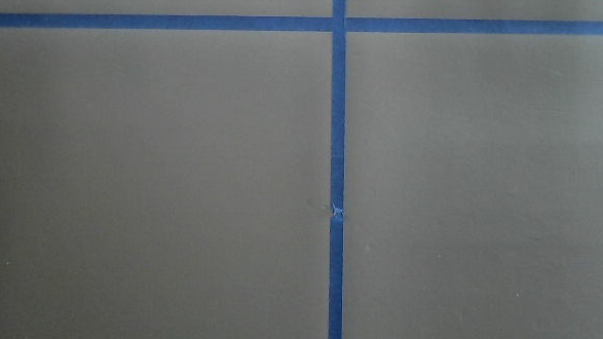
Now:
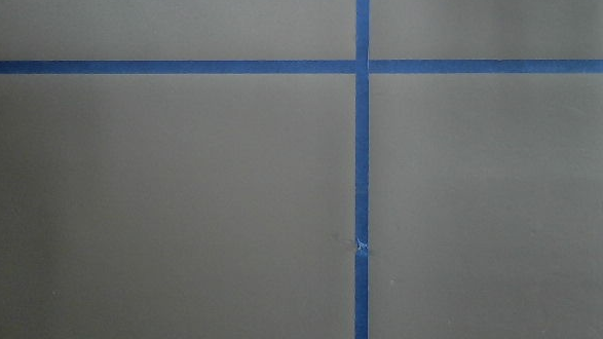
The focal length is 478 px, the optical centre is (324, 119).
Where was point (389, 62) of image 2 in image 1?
[367, 20]
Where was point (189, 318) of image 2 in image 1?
[155, 289]
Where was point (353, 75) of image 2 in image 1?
[330, 33]
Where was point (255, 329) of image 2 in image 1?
[225, 298]
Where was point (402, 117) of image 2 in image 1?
[379, 78]
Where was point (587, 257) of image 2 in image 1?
[561, 220]
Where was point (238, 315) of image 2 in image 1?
[208, 284]
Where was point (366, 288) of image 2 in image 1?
[340, 254]
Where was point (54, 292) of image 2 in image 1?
[8, 263]
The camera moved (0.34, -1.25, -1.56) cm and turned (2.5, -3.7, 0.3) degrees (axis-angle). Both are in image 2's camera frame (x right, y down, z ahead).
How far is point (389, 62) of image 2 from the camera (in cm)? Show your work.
Same point in image 1: (367, 20)
Lens distortion: small
Corrected for the turn = (367, 20) rotated by (-2.5, 3.7, -0.3) degrees = (397, 41)
Disparity in y = 41 - 62 = -21 px
Pixels from centre = 41 - 119 = -78 px
Depth = (focal length · move down - pixels from centre · move ahead) / disparity = (478 · (-1.25) - (-78) · (-1.56)) / (-21) = (-597.5 - 121.68) / (-21) = -719.18 / (-21) = 34.2 cm
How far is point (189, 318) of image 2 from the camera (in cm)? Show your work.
Same point in image 1: (155, 289)
Lens distortion: small
Corrected for the turn = (155, 289) rotated by (-2.5, 3.7, -0.3) degrees = (187, 310)
Disparity in y = 310 - 318 = -8 px, too small to triangulate
Estimated depth ≈ 35.3 cm
